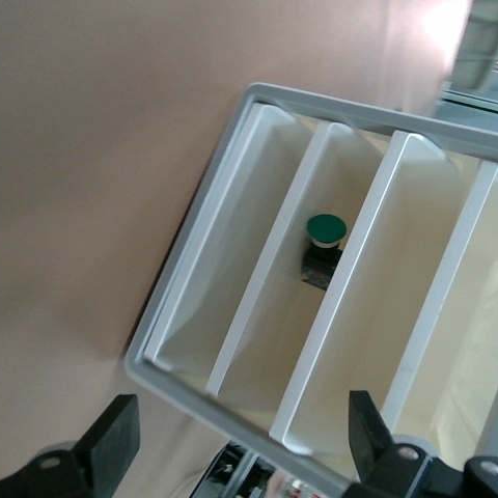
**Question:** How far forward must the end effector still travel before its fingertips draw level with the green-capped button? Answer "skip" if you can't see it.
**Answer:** 218 millimeters.

